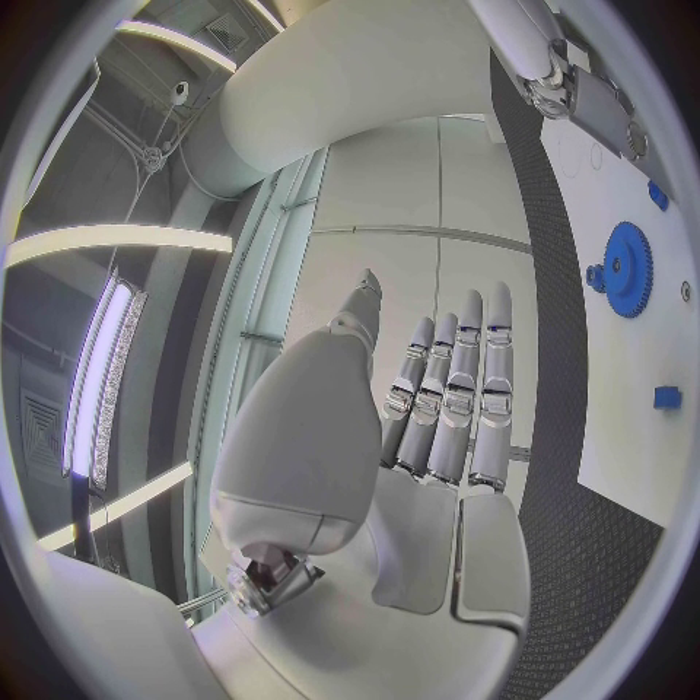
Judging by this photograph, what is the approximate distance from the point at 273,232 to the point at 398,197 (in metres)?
1.612

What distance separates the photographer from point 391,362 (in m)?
0.973

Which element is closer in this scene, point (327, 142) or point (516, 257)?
point (516, 257)

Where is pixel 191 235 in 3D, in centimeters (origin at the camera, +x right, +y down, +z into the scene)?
(-123.3, -72.5, 110.3)

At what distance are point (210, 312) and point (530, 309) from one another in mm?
2308

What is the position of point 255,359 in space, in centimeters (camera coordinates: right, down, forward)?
(-102.7, 3.9, 192.3)

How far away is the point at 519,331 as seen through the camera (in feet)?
2.600

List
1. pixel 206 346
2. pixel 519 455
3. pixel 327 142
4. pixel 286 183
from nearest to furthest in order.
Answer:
pixel 519 455 → pixel 327 142 → pixel 206 346 → pixel 286 183

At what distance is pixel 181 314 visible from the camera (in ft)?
4.761

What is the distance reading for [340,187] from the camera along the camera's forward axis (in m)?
1.275

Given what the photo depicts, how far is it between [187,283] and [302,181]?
1.629 metres

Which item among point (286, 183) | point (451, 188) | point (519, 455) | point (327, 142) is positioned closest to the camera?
point (519, 455)

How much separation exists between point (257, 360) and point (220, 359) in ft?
1.224

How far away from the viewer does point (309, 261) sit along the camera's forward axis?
1286mm

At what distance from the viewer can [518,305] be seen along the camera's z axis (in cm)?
80.0

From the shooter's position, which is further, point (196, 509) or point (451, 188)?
point (196, 509)

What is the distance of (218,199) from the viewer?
156.4cm

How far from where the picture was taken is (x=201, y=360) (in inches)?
55.89

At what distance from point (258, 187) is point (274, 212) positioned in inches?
13.46

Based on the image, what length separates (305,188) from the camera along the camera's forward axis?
79.12 inches

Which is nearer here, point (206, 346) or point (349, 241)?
point (349, 241)

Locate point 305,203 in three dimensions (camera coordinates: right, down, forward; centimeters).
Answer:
(-55.5, -138.0, 197.2)

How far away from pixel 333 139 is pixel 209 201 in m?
1.415
